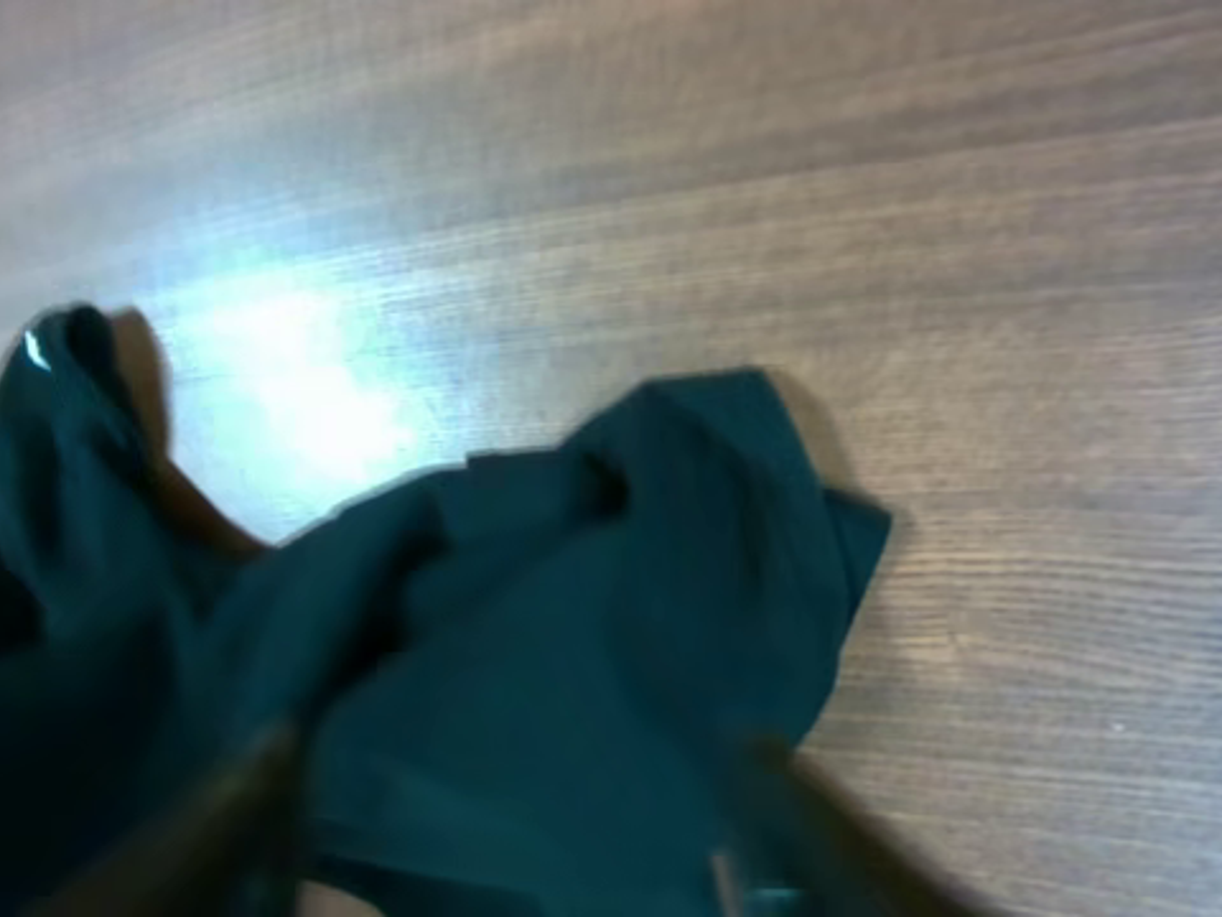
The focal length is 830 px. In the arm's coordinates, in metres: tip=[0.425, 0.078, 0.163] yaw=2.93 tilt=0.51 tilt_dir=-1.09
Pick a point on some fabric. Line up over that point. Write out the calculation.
Fabric: pixel (553, 620)
Where the gripper would land: (707, 558)
Error right in the image ≈ -0.045 m
Error up in the image ≈ -0.020 m
Image right, in the arm's axes = (cos(yaw), sin(yaw)) = (cos(2.93), sin(2.93)) = (-0.978, 0.210)
Image up, in the arm's axes = (-sin(yaw), cos(yaw)) = (-0.210, -0.978)
Move = error right × image right + error up × image up = -0.045 × (-0.978, 0.210) + (-0.020) × (-0.210, -0.978) = (0.048, 0.010) m
Target = tip + move = (0.425, 0.078) + (0.048, 0.010) = (0.473, 0.088) m
Length of the move = √(0.048² + 0.010²) = 0.049 m
Lined up to begin with (within 0.02 m)? 0.049 ≥ 0.02, so no
